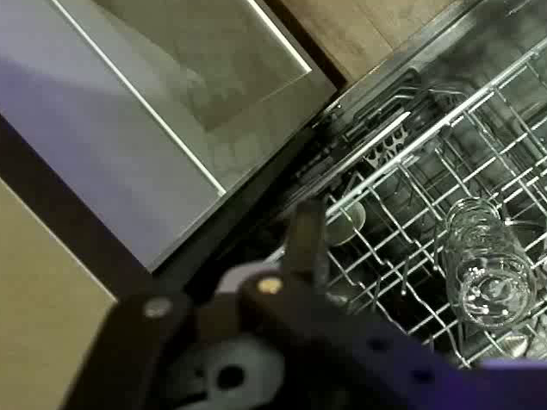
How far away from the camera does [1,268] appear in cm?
38.9

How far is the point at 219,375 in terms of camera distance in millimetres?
118

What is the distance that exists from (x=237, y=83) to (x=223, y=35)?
10.5cm

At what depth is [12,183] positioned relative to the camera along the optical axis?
37.5 centimetres

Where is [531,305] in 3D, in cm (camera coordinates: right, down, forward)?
(22.0, 8.7, 51.9)

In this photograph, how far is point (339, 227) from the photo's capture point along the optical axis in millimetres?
690

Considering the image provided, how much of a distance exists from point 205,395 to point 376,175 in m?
0.40

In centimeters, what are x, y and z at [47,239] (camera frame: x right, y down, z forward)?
(-12.1, 1.8, 37.6)

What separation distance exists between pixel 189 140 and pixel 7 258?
244mm

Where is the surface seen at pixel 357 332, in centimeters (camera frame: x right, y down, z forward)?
(1.3, 1.9, 9.5)

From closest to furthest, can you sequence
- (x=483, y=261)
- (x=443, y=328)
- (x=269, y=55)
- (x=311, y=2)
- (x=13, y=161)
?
(x=13, y=161) → (x=483, y=261) → (x=443, y=328) → (x=269, y=55) → (x=311, y=2)

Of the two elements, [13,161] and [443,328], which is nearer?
[13,161]

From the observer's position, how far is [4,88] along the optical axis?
450 mm

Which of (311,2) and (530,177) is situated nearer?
(530,177)

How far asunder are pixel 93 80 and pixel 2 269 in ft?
0.67

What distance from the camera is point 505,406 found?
0.07 meters

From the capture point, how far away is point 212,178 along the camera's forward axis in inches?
23.26

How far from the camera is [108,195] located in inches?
18.40

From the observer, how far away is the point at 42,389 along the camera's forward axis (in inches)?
16.17

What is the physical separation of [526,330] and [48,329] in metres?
0.48

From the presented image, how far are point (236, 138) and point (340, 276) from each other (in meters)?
0.19

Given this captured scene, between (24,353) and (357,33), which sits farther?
(357,33)

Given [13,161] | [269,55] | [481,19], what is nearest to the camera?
[13,161]
